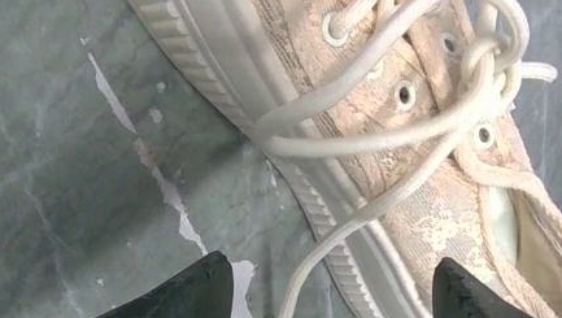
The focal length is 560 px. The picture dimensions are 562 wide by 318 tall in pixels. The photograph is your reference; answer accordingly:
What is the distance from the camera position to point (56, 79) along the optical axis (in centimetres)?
15.9

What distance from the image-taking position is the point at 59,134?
161 millimetres

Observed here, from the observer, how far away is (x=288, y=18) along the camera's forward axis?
143 millimetres

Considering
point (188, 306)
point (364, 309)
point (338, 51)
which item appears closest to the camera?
point (188, 306)

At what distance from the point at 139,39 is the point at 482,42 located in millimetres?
103

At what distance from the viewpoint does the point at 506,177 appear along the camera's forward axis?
0.596ft

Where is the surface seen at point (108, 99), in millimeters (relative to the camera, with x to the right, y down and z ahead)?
(-48, -17, 168)

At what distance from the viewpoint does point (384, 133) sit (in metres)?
0.15

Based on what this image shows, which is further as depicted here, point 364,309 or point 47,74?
point 364,309

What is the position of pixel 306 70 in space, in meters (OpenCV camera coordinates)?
(0.007, -0.023, 0.149)

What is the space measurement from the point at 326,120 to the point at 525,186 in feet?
0.27

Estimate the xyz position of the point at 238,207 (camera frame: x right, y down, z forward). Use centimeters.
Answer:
(-1.4, 1.7, 19.8)

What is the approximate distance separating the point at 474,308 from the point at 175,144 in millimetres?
111

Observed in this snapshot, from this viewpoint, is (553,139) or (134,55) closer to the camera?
(134,55)

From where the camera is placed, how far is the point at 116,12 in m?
0.17

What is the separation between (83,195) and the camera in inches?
6.55

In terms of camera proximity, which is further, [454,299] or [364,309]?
[364,309]

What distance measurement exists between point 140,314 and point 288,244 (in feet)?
0.38

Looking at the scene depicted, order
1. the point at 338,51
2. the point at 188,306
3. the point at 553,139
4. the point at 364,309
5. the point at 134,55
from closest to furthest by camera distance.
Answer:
the point at 188,306 → the point at 338,51 → the point at 134,55 → the point at 364,309 → the point at 553,139

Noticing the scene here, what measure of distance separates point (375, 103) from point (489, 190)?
6.0 cm

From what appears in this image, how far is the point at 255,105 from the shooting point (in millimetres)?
161

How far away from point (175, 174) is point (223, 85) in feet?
0.12

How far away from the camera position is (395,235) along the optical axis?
177mm
